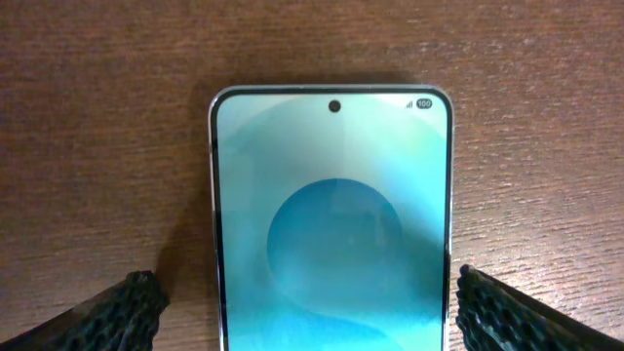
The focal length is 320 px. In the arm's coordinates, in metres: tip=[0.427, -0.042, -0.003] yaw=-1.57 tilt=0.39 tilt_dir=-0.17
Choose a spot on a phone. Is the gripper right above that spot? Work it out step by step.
Phone: at (331, 224)
Spot straight below the gripper: (309, 288)
Error right in the picture ≈ 0.006 m
Error up in the picture ≈ 0.020 m
Picture right, in the arm's axes = (cos(yaw), sin(yaw)) = (cos(-1.57), sin(-1.57)) = (0.001, -1.000)
Picture up, in the arm's axes = (-sin(yaw), cos(yaw)) = (1.000, 0.001)
Move = error right · picture right + error up · picture up = 0.006 · (0.001, -1.000) + 0.020 · (1.000, 0.001) = (0.020, -0.006) m
Goal = tip + move = (0.427, -0.042) + (0.020, -0.006) = (0.447, -0.048) m
Length of the move = √(0.020² + (-0.006)²) = 0.021 m
Lined up (within 0.02 m)? 0.021 ≥ 0.02, so no
